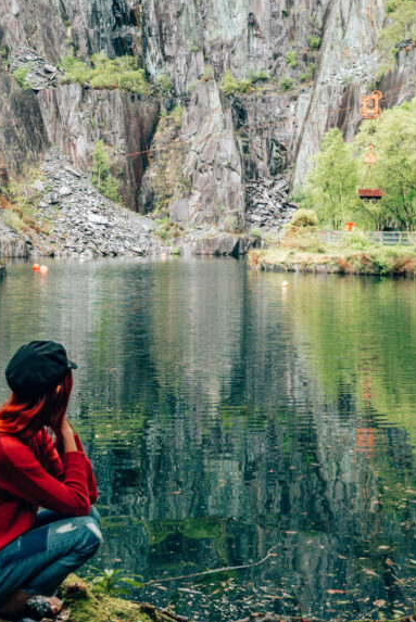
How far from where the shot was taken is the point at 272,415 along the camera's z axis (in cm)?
1320

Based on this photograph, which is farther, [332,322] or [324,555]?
[332,322]

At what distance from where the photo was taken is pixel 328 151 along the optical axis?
69.8 metres

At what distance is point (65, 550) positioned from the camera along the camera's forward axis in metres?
3.88

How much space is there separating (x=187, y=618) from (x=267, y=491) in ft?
11.7

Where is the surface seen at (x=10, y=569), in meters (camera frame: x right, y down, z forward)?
(-1.05, 1.37, 3.73)

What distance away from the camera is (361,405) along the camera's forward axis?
1380 centimetres

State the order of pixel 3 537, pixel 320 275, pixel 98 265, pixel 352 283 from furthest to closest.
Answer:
1. pixel 98 265
2. pixel 320 275
3. pixel 352 283
4. pixel 3 537

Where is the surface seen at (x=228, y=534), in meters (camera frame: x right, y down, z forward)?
(0.22, 2.49, 8.03)

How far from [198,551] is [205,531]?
0.58 meters

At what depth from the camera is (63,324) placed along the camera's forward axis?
23.2 m

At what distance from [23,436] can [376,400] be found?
1141 centimetres

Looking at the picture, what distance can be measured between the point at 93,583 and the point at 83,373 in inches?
401

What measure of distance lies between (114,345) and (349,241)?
42590 mm

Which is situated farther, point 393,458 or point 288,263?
point 288,263

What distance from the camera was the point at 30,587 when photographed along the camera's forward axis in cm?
384

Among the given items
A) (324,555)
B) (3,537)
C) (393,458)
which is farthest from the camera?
(393,458)

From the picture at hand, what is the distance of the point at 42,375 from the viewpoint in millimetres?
3619

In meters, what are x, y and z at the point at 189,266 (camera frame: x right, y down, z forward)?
(-1.69, -4.01, 64.14)

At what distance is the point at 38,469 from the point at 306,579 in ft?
13.8

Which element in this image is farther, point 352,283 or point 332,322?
point 352,283

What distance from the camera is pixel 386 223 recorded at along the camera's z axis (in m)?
64.9

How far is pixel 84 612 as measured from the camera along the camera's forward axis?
4626mm
